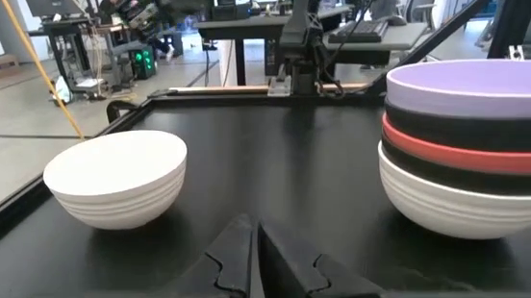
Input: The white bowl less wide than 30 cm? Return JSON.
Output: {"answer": true}
